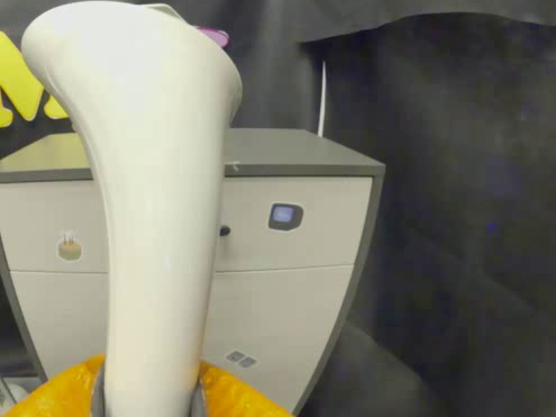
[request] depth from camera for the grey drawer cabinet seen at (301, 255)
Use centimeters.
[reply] 49.3 cm from the camera.
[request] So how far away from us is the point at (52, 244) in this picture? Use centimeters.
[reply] I'd say 40.6 cm.
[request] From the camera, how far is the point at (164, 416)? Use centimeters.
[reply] Depth: 9.3 cm.
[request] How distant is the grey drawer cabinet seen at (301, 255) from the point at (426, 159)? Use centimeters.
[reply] Approximately 35.1 cm.
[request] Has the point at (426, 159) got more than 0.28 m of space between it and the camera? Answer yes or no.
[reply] yes
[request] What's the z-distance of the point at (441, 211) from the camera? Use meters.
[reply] 0.631 m or so.
